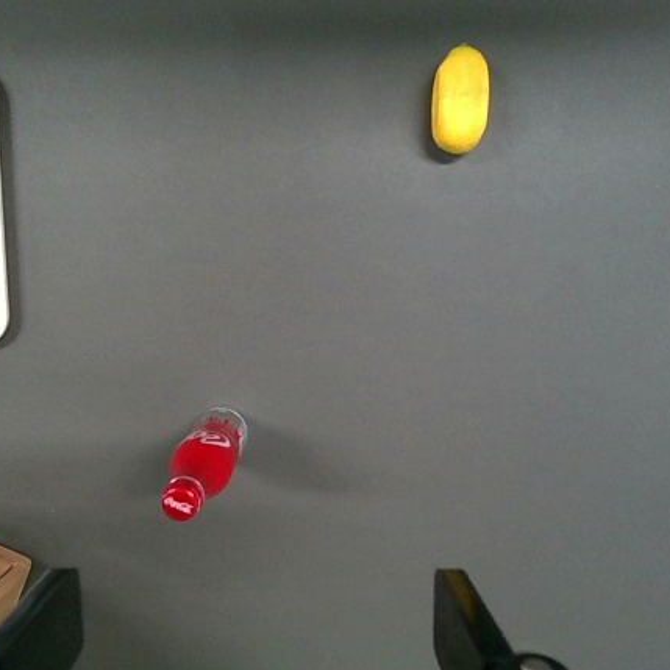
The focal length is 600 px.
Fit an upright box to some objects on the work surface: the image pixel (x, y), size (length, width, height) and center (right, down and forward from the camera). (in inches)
- red coca-cola bottle: [205, 461], [1.8, 1.7, 7.5], [-4.2, 3.9, 20.1] in

